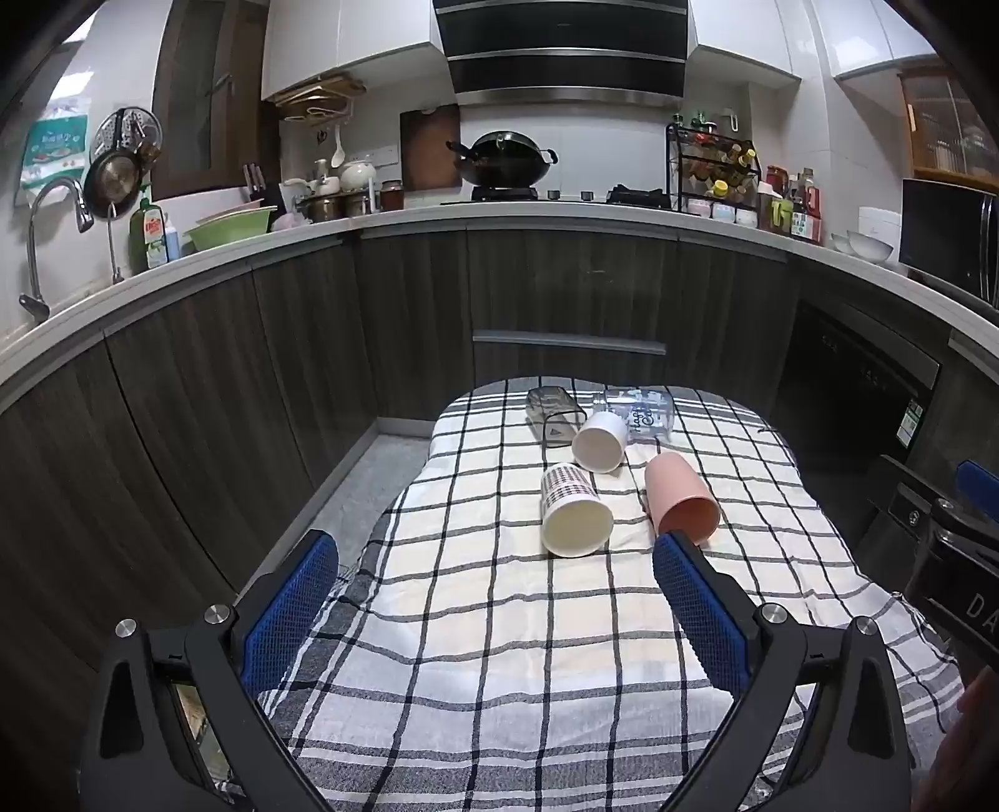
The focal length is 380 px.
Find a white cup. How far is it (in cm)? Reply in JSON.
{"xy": [577, 523], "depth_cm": 36.1}
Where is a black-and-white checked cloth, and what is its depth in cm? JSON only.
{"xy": [476, 669], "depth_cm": 27.0}
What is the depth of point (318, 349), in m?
1.000
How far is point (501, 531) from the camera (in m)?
0.412
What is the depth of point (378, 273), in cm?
111.1
